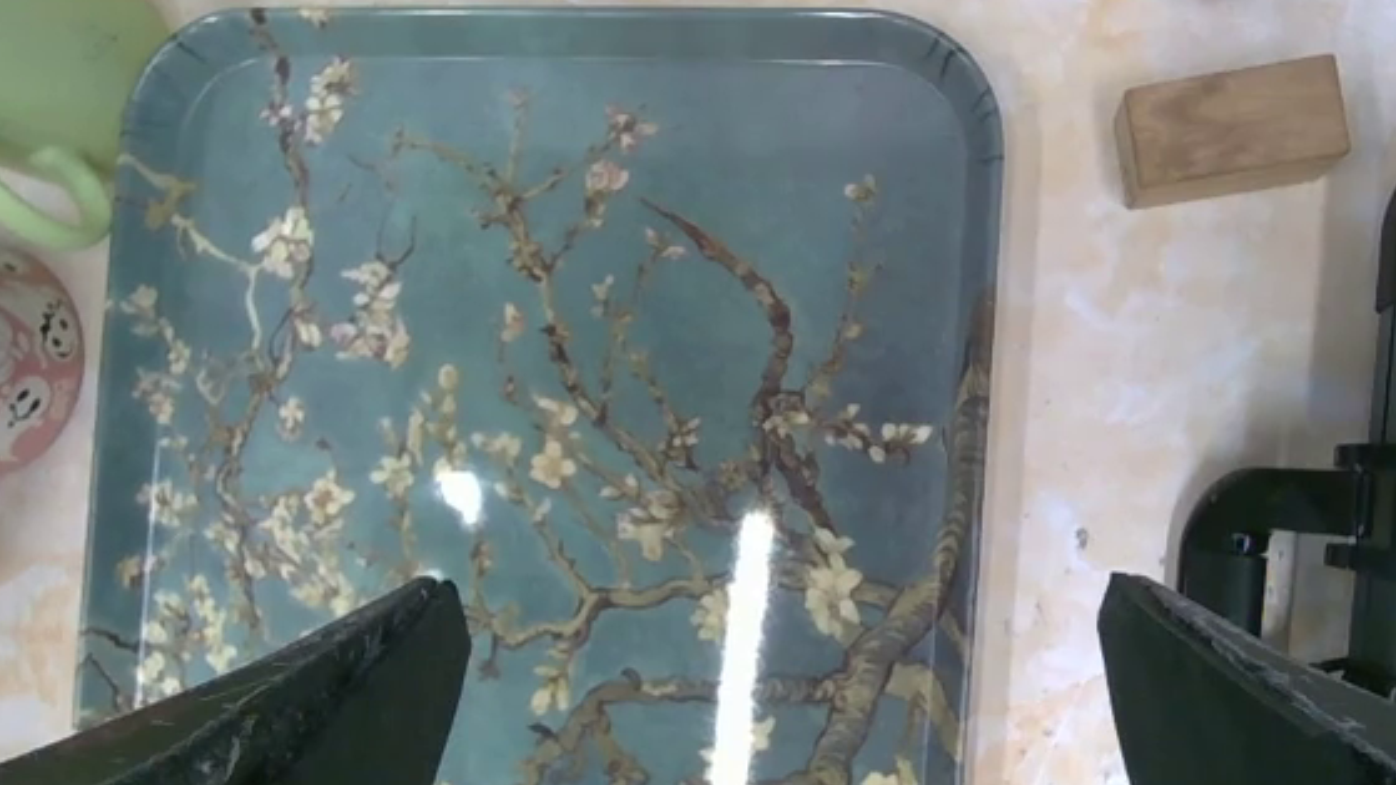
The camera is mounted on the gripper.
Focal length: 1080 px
Q1. Do you know how wide the small wooden block located at (1230,130) is (cm)? Return JSON.
A1. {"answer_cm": 3.5}

Q2. Compute the real length of the small wooden block located at (1230,130). Answer in cm. Return JSON.
A2. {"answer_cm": 6.4}

Q3. Camera-to-small wooden block located at (1230,130) range (cm)? Return JSON.
A3. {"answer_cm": 31.2}

